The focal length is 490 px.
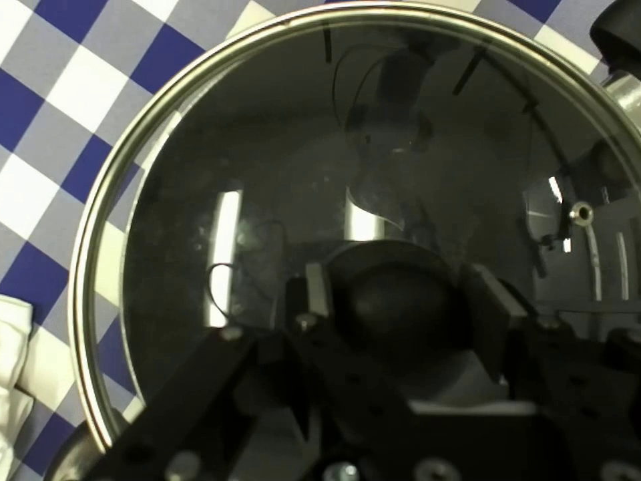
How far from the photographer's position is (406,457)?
0.076 metres

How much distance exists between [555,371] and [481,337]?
4.9 cm

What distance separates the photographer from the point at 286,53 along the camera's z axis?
20.5cm

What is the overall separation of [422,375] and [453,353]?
0.012 m

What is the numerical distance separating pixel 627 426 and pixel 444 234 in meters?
0.125

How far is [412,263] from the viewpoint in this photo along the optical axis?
163 mm

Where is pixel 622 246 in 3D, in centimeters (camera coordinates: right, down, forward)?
(12.5, 0.3, 20.8)

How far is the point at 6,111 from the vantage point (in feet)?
1.077

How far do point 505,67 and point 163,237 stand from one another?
16.0 centimetres

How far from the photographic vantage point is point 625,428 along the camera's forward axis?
8.7cm

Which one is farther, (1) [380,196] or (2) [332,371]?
(1) [380,196]

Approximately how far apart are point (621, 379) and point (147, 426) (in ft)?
0.349

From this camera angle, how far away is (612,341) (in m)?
0.121

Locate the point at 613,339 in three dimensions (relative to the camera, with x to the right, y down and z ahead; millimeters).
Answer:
(71, 24, 121)

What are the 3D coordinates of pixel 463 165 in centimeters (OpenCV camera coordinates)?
(6.0, -3.2, 20.8)

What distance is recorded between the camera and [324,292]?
143 millimetres

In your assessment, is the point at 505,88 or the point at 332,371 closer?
the point at 332,371

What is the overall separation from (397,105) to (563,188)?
0.077 m

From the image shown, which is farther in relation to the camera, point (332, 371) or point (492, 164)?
point (492, 164)

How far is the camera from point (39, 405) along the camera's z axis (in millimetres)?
335

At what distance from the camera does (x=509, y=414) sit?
0.098m
